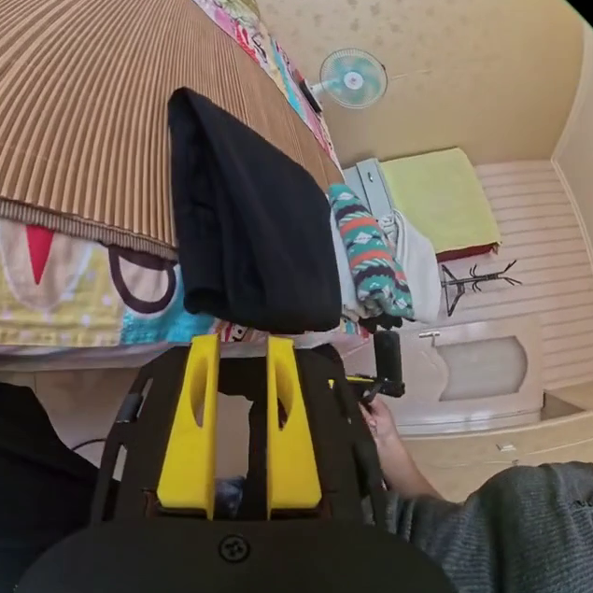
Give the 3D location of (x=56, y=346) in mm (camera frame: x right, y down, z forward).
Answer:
(-190, 33, 150)

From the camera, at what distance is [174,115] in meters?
0.283

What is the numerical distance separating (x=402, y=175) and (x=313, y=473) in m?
2.991

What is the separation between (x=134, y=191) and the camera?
21.6 cm

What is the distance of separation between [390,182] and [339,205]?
209.6 cm

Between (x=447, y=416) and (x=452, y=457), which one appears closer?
(x=452, y=457)

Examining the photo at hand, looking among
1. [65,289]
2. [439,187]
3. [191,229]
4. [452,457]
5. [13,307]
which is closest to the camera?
[13,307]

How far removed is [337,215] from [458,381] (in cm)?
264.5

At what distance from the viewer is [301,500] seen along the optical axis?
5.4 centimetres

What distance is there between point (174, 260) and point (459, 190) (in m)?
2.946

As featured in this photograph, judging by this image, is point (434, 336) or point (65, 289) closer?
point (65, 289)

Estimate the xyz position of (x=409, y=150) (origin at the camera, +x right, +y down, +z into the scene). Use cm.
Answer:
(118.8, -150.1, 243.3)

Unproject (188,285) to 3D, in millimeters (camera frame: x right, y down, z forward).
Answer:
(-101, -13, 234)

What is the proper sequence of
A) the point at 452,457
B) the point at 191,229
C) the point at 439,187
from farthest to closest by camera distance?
the point at 439,187
the point at 452,457
the point at 191,229

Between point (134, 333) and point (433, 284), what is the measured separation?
116.4 cm

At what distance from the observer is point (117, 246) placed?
0.623ft

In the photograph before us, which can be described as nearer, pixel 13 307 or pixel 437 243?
pixel 13 307

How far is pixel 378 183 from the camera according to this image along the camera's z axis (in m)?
2.462

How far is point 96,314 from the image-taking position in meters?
0.178

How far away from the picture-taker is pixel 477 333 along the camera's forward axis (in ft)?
8.226

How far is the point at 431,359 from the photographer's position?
2.664m

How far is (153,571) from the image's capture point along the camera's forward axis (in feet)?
0.089

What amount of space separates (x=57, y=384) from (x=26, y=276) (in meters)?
0.756
